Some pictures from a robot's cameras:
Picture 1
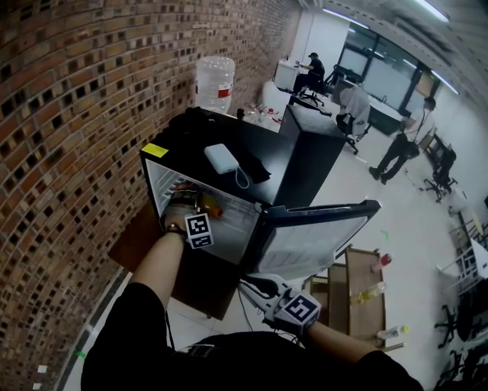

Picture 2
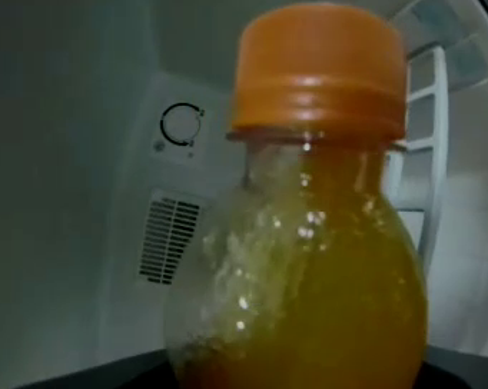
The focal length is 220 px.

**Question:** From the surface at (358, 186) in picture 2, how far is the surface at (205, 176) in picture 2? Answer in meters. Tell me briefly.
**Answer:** About 0.202 metres.

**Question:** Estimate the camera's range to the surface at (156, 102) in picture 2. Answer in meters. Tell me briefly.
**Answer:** 0.223 metres or so.

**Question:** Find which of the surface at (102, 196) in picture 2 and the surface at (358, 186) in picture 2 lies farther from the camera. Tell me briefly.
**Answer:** The surface at (102, 196) in picture 2 is further away.

